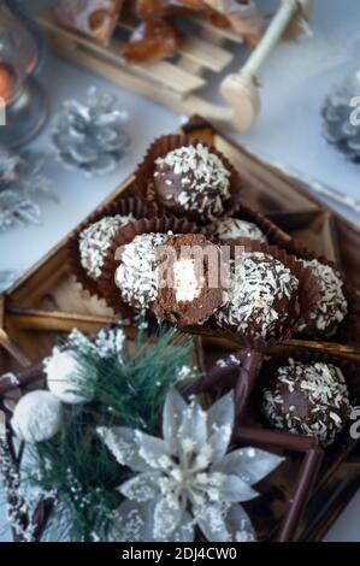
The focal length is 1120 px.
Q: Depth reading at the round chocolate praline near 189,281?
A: about 43.4 centimetres
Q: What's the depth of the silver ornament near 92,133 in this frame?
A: about 54.5 centimetres
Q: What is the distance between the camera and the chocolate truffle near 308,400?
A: about 43.8 centimetres
